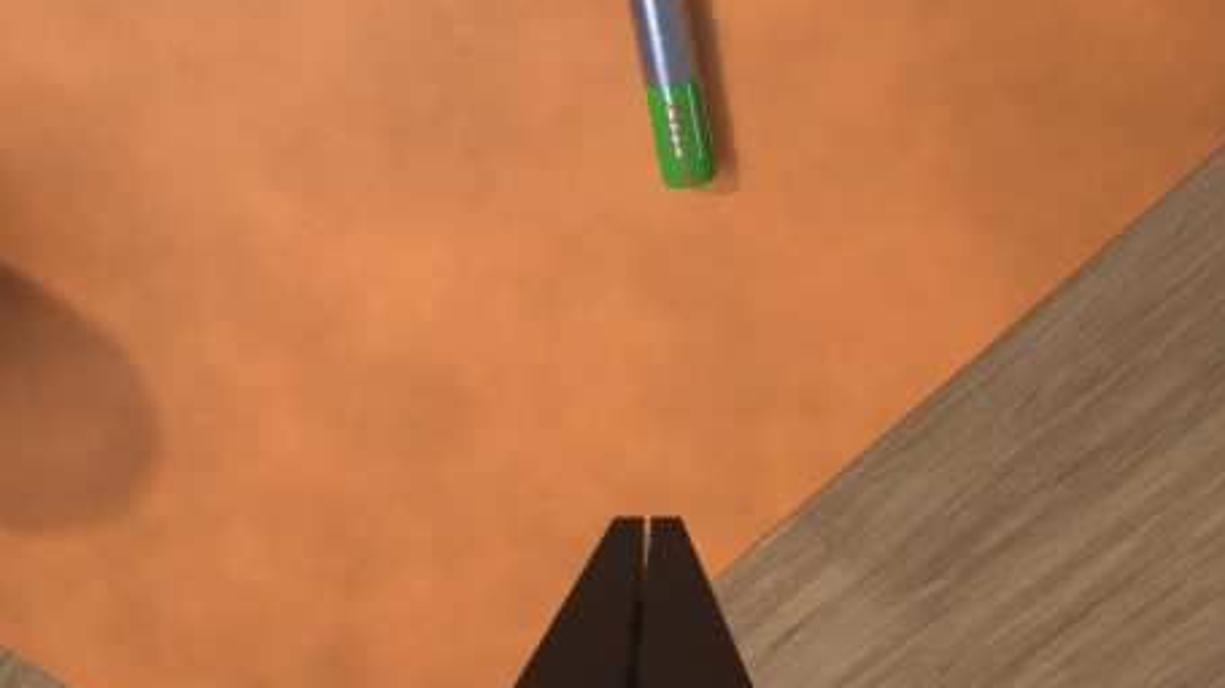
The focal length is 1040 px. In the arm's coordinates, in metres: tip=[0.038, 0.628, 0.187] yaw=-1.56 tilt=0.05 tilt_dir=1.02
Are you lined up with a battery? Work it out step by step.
Battery: pixel (673, 82)
Spot straight below the gripper: (699, 146)
Gap right in the picture: about -0.006 m
Gap up in the picture: about 0.017 m
Picture right, in the arm's axes = (cos(yaw), sin(yaw)) = (cos(-1.56), sin(-1.56)) = (0.011, -1.000)
Picture up, in the arm's axes = (-sin(yaw), cos(yaw)) = (1.000, 0.011)
Move = gap right * picture right + gap up * picture up = -0.006 * (0.011, -1.000) + 0.017 * (1.000, 0.011) = (0.017, 0.006) m
New position = tip + move = (0.038, 0.628) + (0.017, 0.006) = (0.055, 0.634) m
Length of the move = sqrt(0.017^2 + 0.006^2) = 0.018 m
Lined up (within 0.02 m)? 0.018 < 0.02, so yes
